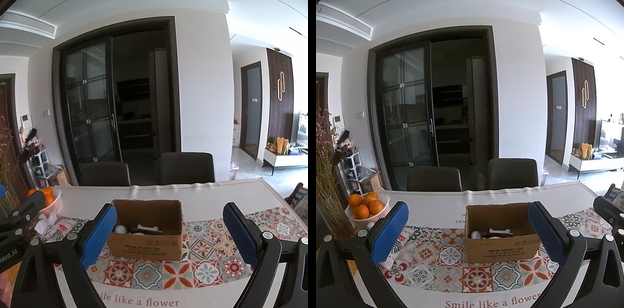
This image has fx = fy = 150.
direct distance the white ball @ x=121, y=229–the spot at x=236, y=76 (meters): 4.0
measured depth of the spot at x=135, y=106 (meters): 3.6
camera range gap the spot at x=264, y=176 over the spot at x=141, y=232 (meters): 1.5
